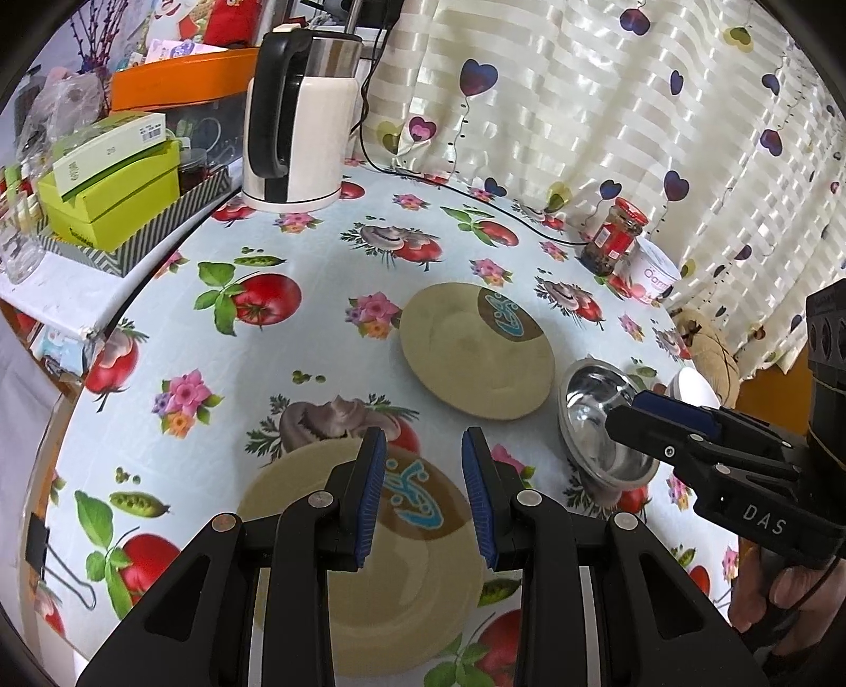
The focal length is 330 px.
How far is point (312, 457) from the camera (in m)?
0.176
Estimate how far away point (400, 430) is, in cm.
23.2
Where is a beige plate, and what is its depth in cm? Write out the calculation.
Pixel: (471, 344)
Endpoints: (405, 307), (548, 393)
Size in the image = sqrt((548 - 405)^2 + (393 - 307)^2) = 167 px
True size: about 14.6 cm
Distance from the camera = focal length * true size / size in the image = 330 * 14.6 / 167 = 28.9 cm
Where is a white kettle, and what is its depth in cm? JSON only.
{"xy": [304, 86], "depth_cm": 23.8}
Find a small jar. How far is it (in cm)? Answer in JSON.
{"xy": [624, 223], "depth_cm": 40.3}
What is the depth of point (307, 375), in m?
0.237
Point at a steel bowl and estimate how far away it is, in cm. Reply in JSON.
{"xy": [595, 387], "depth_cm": 28.0}
